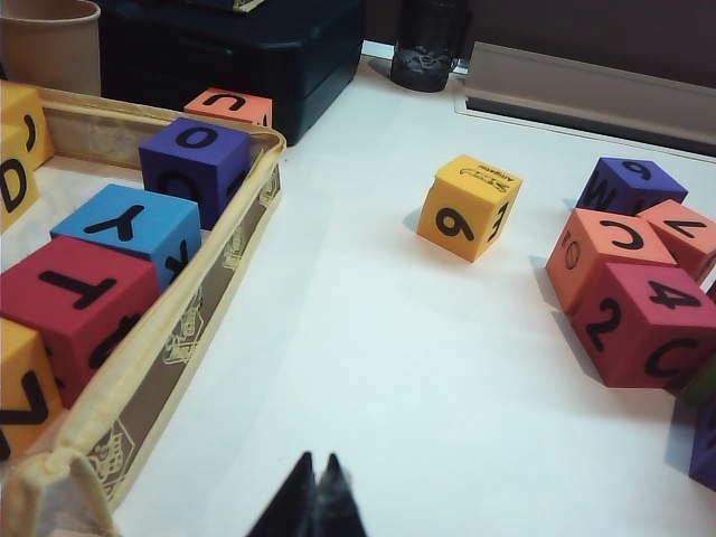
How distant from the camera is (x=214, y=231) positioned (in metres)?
0.262

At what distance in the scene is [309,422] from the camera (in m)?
0.237

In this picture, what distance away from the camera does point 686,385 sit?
29.0 cm

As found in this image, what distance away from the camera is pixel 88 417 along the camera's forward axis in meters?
0.167

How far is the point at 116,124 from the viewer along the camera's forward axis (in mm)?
363

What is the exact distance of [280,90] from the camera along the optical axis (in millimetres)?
413

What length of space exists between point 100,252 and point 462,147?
0.380 m

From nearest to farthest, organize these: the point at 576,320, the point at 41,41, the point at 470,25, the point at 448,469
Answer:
the point at 448,469
the point at 576,320
the point at 41,41
the point at 470,25

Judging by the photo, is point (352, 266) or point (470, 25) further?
point (470, 25)

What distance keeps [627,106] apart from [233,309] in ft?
2.003

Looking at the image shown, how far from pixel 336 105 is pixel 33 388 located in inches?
16.98

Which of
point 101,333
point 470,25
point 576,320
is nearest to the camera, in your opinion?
point 101,333

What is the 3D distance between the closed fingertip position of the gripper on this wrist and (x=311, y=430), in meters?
0.145

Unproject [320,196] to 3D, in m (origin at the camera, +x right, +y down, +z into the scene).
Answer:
(-0.037, -0.058, 0.399)

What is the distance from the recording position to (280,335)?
27.8 centimetres

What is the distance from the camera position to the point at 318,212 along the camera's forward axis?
381 millimetres

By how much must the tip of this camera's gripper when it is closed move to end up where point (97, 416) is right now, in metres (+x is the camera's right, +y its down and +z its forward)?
(-0.080, 0.011, 0.075)

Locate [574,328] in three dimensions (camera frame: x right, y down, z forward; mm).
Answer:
(130, 37, 321)

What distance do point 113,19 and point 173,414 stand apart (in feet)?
1.084

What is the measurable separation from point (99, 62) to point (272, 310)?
258 millimetres

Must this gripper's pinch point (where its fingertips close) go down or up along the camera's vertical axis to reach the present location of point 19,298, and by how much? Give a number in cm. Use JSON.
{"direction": "up", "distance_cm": 2.7}

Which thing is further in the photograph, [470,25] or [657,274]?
[470,25]

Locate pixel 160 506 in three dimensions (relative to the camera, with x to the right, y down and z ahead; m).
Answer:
(-0.080, 0.092, 0.198)

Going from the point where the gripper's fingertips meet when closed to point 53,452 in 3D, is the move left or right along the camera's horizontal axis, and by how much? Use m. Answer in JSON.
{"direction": "left", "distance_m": 0.085}

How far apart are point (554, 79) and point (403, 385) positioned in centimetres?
54.6

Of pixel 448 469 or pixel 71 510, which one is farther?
pixel 448 469

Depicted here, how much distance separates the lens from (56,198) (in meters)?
0.342
